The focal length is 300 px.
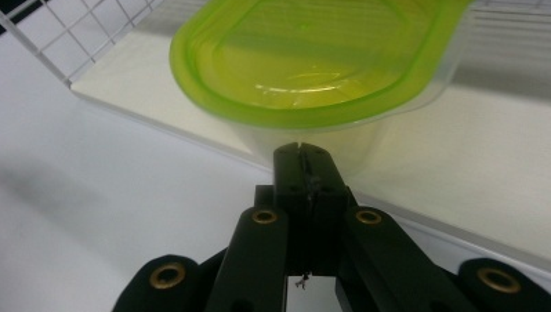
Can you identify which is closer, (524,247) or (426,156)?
(524,247)

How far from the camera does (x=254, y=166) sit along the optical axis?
6.81 inches

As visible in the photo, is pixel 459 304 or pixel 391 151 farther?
pixel 391 151

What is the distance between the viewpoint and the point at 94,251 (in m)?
0.163

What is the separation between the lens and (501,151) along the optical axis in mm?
137

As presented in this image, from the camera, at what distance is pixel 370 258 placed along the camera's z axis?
0.199ft

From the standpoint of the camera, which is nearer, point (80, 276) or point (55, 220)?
point (80, 276)

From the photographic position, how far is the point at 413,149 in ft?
0.478

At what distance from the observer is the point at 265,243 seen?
2.46 inches

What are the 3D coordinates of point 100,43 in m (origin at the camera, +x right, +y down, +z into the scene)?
(-0.172, -0.110, 0.288)

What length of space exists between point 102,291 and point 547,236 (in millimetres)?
197

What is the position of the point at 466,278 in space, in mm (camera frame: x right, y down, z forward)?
(36, 23, 57)

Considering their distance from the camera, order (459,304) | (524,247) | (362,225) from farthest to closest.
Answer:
(524,247) → (362,225) → (459,304)

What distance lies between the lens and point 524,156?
13.3 centimetres

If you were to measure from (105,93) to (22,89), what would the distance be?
12.0 cm

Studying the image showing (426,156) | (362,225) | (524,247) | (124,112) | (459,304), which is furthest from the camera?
(124,112)

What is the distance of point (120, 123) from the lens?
0.715 ft

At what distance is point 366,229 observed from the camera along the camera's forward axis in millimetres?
70

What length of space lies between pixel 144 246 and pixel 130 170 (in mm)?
55

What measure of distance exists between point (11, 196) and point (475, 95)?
0.954ft

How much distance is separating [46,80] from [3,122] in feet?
0.166

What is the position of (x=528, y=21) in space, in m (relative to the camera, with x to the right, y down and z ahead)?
(0.147, -0.078, 0.177)

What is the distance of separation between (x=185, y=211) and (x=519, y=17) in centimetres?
22.6
